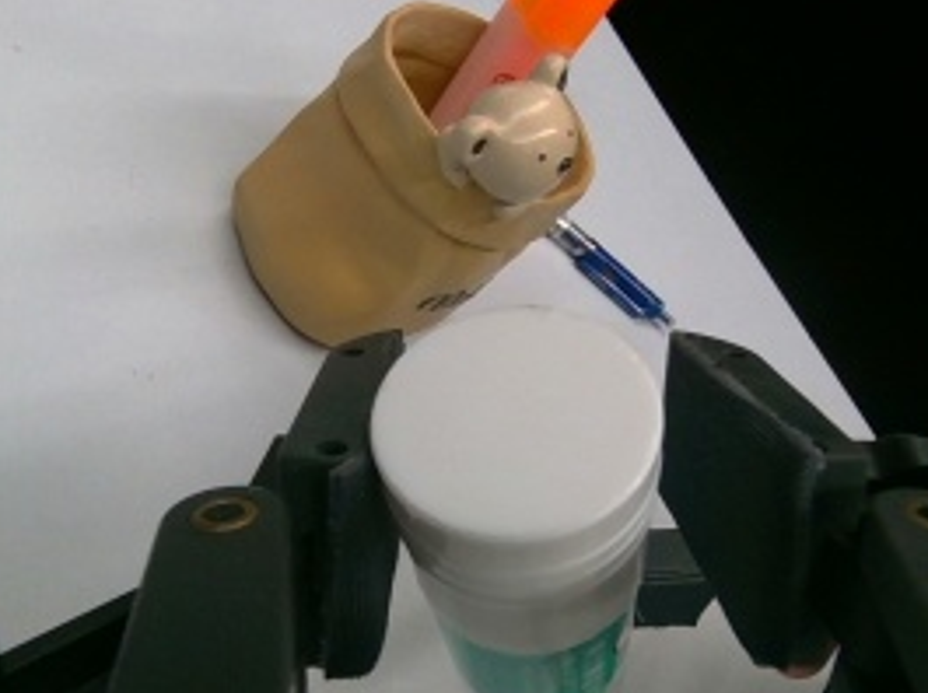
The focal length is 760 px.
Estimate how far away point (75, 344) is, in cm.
18.0
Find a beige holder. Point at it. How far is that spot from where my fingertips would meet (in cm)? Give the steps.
Where the fingertips would meet: pixel (552, 432), depth ≈ 11.2 cm
Beige holder: pixel (376, 243), depth ≈ 19.7 cm
Ahead = object depth − fingertip depth = 19.7 − 11.2 = 8.5 cm
Right of the fingertips ≈ -3.8 cm
Down from the fingertips ≈ -4.4 cm
Distance = √(ahead² + right² + down²) = √(8.5² + (-3.8)² + (-4.4)²) = 10.3 cm
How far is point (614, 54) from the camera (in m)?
0.494
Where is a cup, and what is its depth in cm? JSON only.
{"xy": [516, 421], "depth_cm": 8.6}
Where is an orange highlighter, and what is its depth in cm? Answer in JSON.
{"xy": [558, 5], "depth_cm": 20.3}
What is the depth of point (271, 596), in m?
0.063
